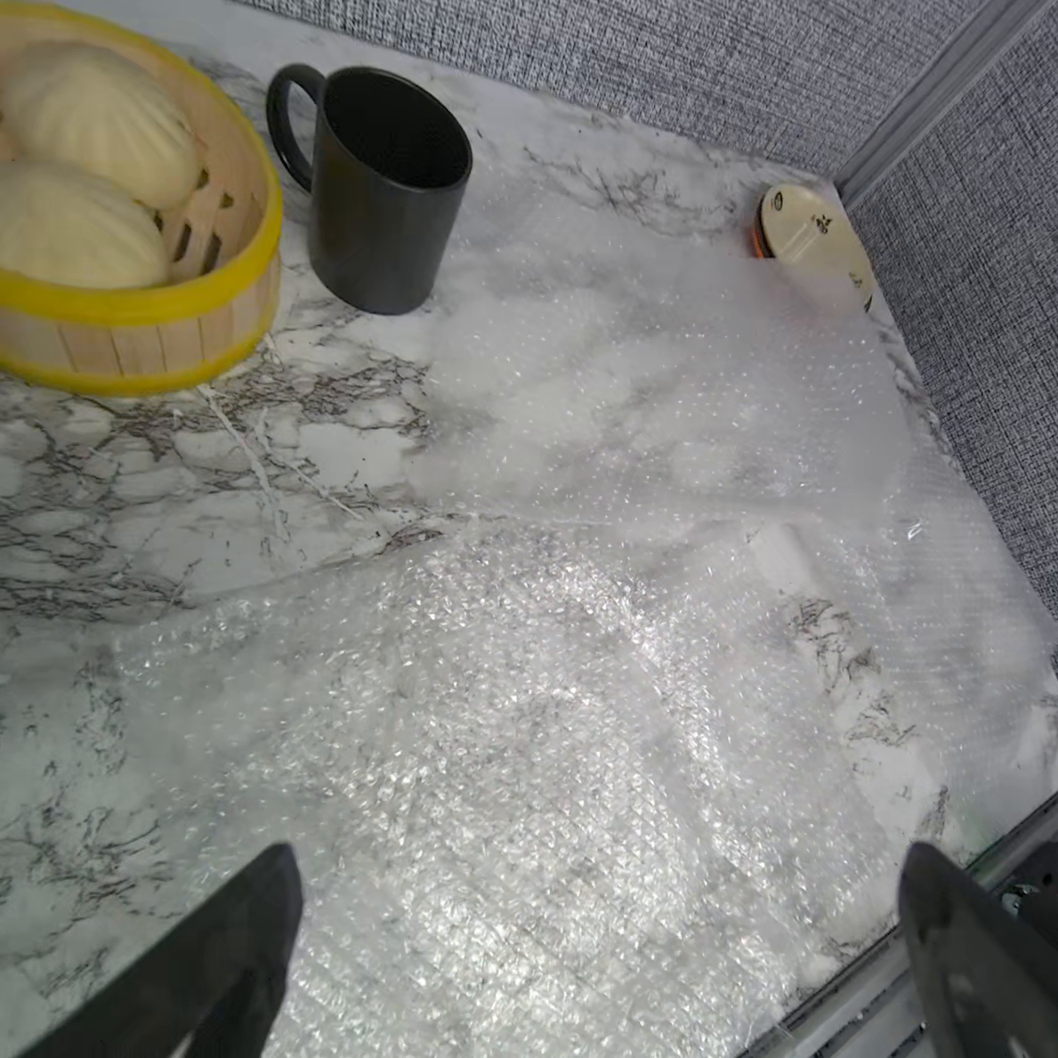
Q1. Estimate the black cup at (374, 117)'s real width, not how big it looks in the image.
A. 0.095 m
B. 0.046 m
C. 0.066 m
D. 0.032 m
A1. A

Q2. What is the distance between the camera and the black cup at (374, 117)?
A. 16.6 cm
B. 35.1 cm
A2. B

